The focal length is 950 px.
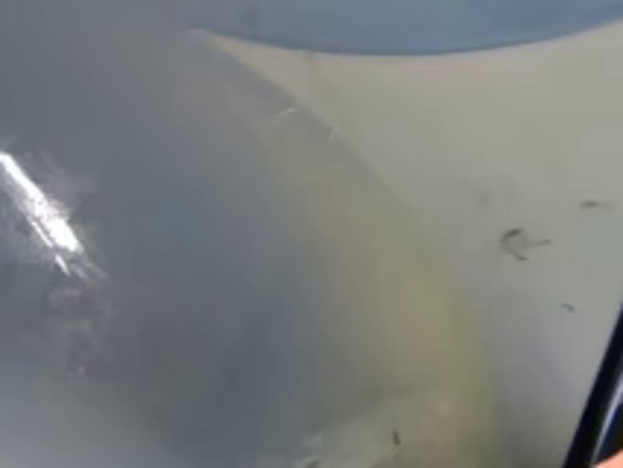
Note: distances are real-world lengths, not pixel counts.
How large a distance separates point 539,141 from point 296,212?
0.055ft

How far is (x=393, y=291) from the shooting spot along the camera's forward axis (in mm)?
71

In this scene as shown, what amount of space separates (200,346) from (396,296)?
0.60 inches

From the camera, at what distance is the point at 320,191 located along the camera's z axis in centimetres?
6.6

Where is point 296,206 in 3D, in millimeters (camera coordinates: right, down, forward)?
(-1, -2, 67)

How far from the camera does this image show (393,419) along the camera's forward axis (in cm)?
7.8

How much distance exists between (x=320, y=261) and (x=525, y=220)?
0.047 ft

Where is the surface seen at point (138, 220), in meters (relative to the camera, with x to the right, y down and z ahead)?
(-0.012, -0.001, 0.067)

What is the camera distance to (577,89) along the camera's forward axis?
0.064 metres

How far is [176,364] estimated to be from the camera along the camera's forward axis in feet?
0.241

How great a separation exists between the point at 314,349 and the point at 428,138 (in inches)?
0.75

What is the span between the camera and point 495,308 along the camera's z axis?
0.073 metres

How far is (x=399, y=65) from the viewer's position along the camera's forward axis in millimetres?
62

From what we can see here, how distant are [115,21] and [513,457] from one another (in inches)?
1.88

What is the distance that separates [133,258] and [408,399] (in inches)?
0.97

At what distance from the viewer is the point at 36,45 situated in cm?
5.9

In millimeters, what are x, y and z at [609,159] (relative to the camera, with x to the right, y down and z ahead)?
(19, -5, 67)

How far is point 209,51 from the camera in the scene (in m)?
0.061
